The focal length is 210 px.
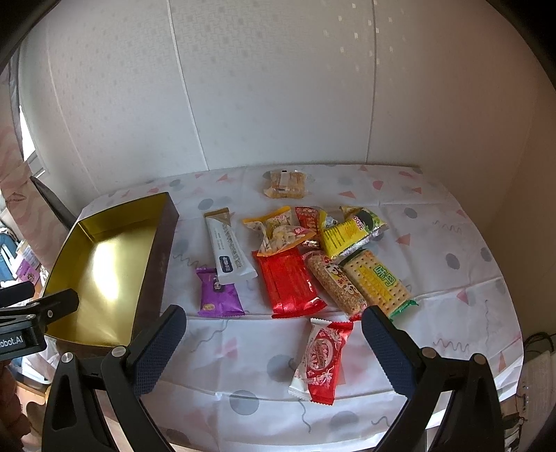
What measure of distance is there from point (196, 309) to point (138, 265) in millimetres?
145

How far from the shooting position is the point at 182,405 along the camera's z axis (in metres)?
0.165

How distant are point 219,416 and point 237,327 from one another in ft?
0.353

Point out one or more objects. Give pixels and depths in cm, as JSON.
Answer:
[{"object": "purple packet", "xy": [218, 294], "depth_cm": 23.2}, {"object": "red-and-white packet", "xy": [321, 358], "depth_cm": 18.5}, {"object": "green-and-yellow cracker pack", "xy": [377, 278], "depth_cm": 23.4}, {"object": "red packet", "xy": [290, 282], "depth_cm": 24.7}, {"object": "patterned tabletop", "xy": [434, 243], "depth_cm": 27.5}, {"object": "white bar", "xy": [228, 249], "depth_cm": 28.0}]

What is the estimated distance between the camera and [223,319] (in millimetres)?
237

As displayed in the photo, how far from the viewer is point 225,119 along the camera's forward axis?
39.2 centimetres

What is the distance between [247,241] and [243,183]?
0.160 m

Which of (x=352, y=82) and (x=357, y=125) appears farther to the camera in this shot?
(x=357, y=125)

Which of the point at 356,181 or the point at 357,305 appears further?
the point at 356,181

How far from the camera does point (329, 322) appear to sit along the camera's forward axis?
212mm

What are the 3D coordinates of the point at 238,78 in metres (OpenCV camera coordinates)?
(-0.070, -0.320, 0.324)

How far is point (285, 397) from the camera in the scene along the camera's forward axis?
0.565 ft

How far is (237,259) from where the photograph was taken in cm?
26.4

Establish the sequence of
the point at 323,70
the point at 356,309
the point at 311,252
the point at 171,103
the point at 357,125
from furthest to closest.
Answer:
the point at 357,125
the point at 171,103
the point at 323,70
the point at 311,252
the point at 356,309

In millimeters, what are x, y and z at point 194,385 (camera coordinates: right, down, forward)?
(-87, 157, 182)

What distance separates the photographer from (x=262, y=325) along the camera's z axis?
0.230 metres

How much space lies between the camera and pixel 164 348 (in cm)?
7.7

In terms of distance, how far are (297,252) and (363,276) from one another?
0.295ft
